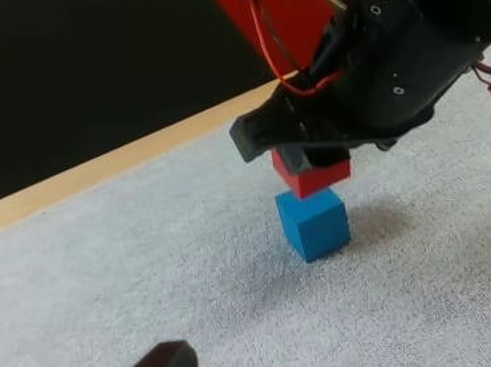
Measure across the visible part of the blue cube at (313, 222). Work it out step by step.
True size ≈ 5.0 cm
Opposite edges: (284, 231), (345, 213)
Apparent size = √((345 − 284)² + (231 − 213)²) = 64 px
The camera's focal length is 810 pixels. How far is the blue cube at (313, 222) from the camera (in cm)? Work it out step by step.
Depth = focal length × true size / apparent size = 810 × 5.0 / 64 = 63.3 cm
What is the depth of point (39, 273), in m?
0.65
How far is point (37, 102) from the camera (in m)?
1.04
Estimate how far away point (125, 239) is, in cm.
66.6
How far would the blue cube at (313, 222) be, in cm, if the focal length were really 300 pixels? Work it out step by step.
Depth = focal length × true size / apparent size = 300 × 5.0 / 64 = 23.4 cm
